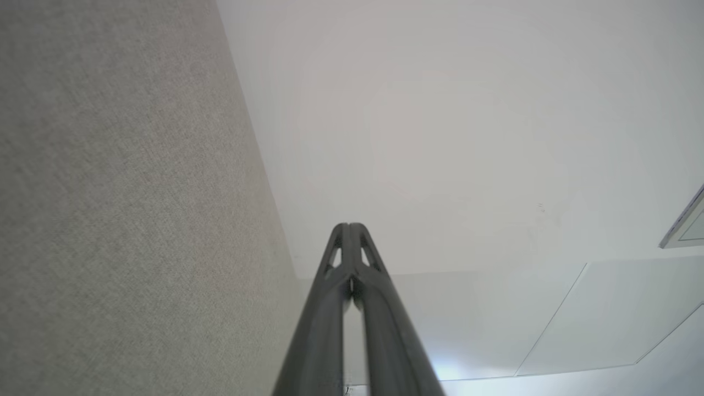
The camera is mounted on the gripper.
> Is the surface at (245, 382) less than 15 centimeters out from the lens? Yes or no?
no
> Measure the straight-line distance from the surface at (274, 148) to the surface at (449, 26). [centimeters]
43.4 centimeters
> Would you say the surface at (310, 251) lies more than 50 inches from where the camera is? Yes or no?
no
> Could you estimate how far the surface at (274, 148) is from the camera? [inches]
25.1 inches
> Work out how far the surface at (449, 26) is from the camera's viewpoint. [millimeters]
469 millimeters
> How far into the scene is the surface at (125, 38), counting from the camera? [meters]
0.173 meters
